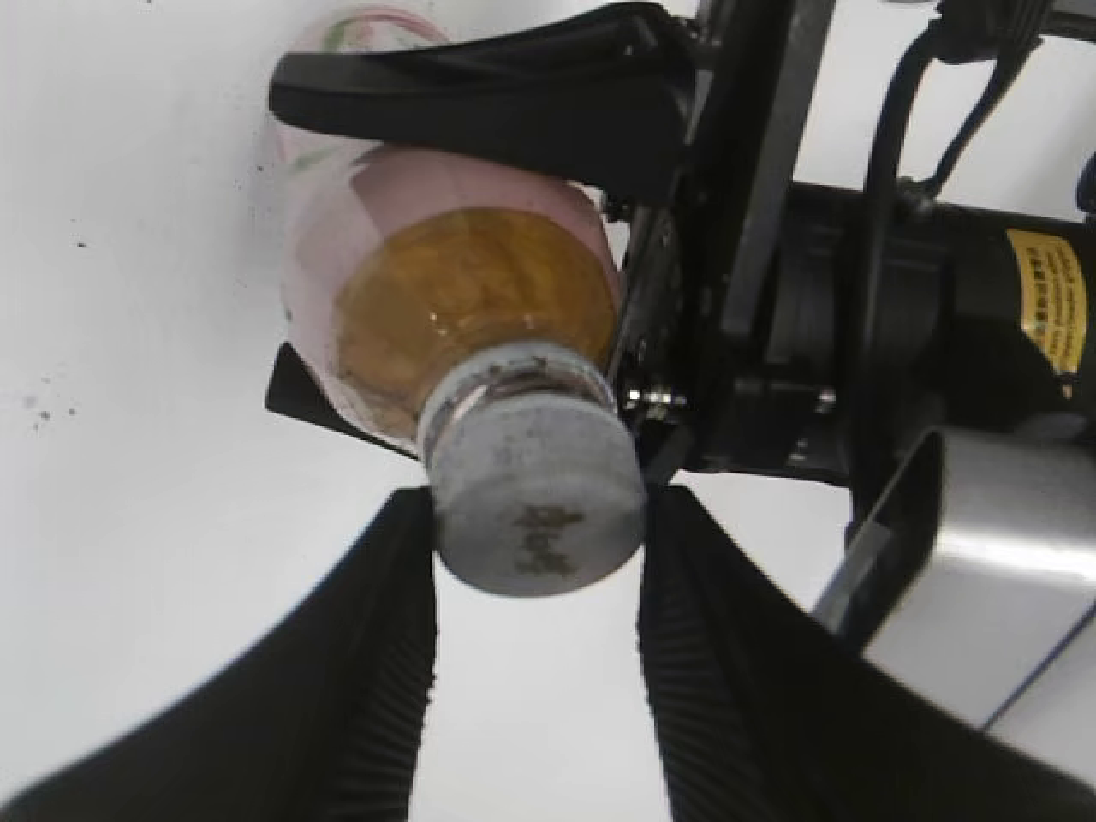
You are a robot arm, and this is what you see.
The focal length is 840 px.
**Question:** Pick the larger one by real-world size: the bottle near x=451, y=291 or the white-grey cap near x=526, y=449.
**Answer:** the bottle

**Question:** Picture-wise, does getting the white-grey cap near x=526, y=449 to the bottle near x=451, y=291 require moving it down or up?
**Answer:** up

